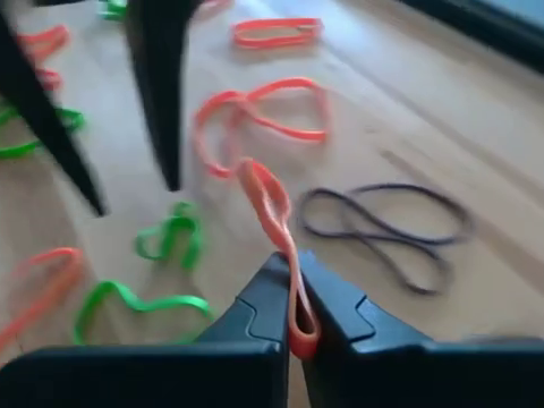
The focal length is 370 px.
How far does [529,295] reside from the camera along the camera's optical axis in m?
0.17

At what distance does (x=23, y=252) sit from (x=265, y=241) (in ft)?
0.45

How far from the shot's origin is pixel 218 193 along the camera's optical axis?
8.56 inches

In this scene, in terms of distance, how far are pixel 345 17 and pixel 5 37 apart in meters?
0.28

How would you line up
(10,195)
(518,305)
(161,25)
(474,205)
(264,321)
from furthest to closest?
(10,195), (474,205), (518,305), (161,25), (264,321)

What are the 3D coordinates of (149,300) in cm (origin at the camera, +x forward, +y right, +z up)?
(18.2, -6.2, -4.8)

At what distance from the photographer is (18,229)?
20.9 cm

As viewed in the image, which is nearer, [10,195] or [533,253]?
[533,253]

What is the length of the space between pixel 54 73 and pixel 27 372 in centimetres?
32.7

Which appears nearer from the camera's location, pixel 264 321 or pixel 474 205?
pixel 264 321

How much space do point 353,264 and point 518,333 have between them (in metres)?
0.08

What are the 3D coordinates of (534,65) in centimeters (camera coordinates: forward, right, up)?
(26.3, 18.5, 9.8)

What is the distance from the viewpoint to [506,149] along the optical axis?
0.23 metres

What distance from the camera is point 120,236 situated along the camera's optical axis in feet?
0.67

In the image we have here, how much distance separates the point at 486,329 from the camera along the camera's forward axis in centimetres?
16.7

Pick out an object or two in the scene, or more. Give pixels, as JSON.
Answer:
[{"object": "orange rubber band", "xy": [266, 210]}]

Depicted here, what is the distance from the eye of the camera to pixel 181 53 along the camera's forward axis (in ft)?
0.40

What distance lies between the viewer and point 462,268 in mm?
184
